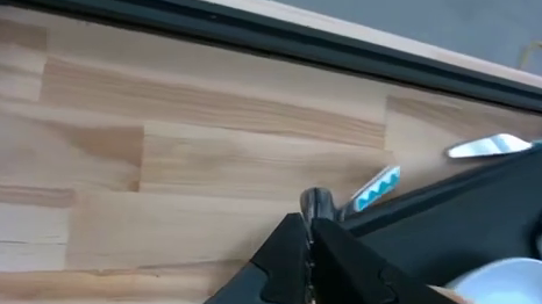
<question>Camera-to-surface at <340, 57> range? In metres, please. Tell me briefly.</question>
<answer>Estimated at 0.280 metres.</answer>
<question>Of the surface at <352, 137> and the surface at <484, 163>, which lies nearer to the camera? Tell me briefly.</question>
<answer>Going with the surface at <352, 137>.</answer>
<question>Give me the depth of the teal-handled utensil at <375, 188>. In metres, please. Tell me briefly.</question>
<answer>About 0.287 metres.</answer>
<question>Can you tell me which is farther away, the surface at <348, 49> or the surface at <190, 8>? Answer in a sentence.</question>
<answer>The surface at <348, 49> is further.</answer>
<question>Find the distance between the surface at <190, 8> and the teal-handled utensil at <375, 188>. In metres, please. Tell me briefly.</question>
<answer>Around 0.182 metres.</answer>
